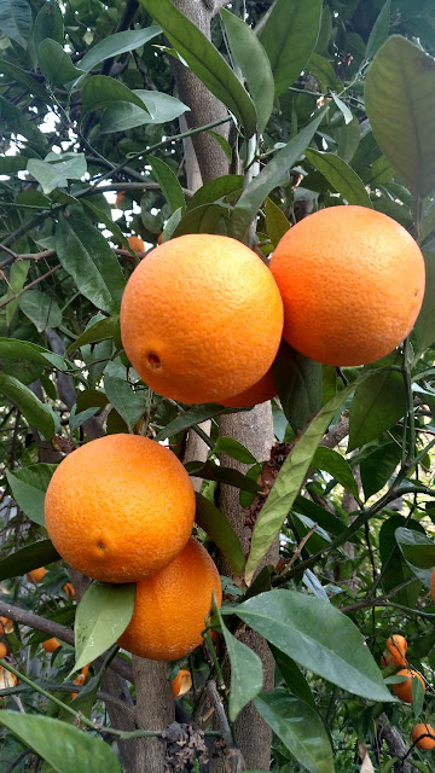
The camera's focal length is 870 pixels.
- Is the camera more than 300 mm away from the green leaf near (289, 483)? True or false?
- True.
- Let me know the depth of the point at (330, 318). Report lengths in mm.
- About 395 mm.
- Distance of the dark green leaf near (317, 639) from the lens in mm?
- About 416 mm.
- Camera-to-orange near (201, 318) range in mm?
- About 382 mm.
